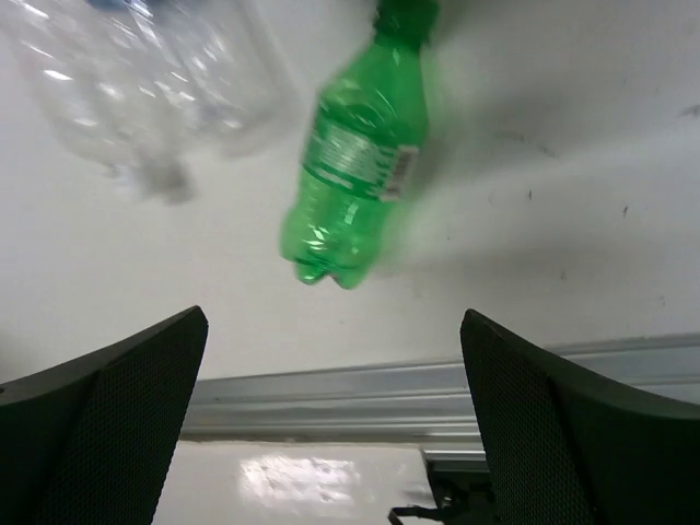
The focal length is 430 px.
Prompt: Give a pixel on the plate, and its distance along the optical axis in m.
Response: I can't tell, because I don't see any plate.

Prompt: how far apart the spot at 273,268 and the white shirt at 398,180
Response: This image doesn't seem to have a white shirt in it.

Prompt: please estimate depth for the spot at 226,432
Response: About 0.439 meters from the camera.

